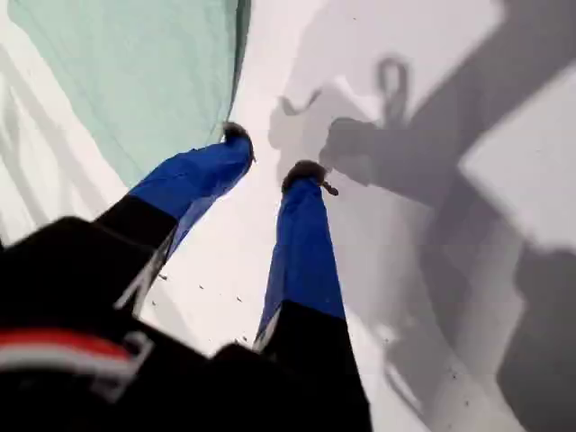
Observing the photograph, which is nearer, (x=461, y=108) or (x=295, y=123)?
(x=461, y=108)

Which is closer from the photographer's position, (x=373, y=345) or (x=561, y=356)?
(x=561, y=356)

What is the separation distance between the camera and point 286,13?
0.181m

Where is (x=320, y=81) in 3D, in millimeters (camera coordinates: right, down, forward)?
(14, -55, 179)

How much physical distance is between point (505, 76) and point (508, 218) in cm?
4.3

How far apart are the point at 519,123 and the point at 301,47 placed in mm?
90

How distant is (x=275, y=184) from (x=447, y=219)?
86mm

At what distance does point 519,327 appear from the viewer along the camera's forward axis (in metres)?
0.146

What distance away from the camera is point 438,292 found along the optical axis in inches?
6.51

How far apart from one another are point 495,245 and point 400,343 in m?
0.062

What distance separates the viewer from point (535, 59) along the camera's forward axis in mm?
123

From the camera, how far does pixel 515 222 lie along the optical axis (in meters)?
0.138

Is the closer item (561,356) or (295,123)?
(561,356)

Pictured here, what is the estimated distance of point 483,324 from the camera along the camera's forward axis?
0.510 feet

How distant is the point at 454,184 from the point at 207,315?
0.639 ft

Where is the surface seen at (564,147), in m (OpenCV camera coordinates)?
(0.077, -0.019, 0.123)

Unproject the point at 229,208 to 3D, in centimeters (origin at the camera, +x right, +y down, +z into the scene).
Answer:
(-3.1, -0.4, 24.4)

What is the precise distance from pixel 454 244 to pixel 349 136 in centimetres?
5.7

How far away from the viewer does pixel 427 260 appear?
0.543ft

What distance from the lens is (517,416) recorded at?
0.153 metres

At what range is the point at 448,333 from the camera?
16.7 centimetres
